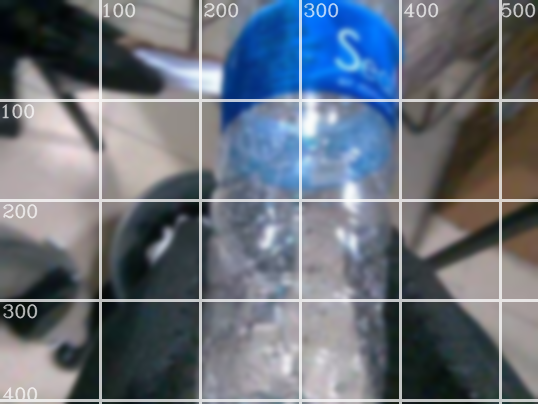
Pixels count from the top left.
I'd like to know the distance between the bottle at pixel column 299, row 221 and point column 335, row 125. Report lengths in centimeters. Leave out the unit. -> 2.3
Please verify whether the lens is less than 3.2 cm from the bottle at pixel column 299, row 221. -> no
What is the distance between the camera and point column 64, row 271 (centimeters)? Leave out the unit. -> 40.2
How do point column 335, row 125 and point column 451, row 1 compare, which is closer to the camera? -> point column 335, row 125
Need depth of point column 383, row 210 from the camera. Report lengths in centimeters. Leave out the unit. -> 8.2
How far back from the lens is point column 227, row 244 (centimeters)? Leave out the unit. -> 7.6
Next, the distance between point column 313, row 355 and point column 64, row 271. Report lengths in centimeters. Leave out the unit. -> 41.0
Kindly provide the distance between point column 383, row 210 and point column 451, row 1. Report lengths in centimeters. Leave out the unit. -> 43.0
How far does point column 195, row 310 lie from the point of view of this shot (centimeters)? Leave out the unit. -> 6.7
